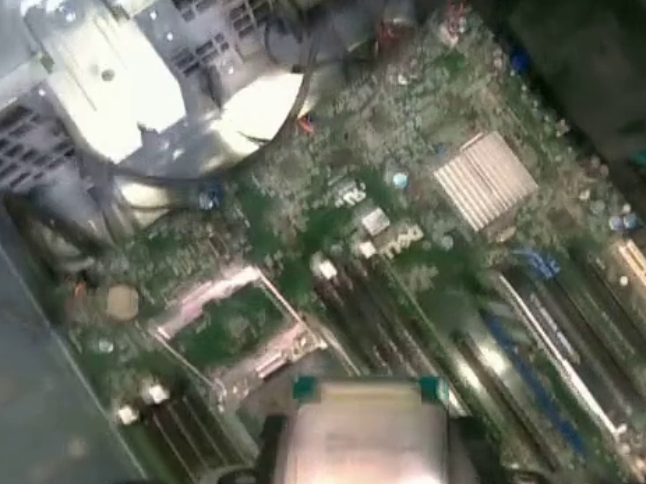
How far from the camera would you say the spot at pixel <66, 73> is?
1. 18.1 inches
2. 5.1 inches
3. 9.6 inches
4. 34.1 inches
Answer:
3
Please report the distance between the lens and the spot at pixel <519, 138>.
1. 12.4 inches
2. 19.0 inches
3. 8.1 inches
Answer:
1
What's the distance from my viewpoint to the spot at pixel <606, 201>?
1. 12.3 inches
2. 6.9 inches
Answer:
1
